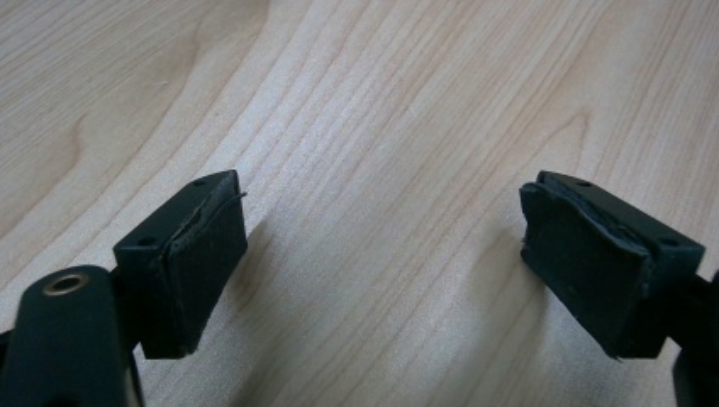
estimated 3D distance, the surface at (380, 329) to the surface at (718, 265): 93 millimeters.
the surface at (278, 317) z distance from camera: 94 millimeters.
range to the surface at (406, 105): 121 millimeters.
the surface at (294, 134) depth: 117 millimeters.
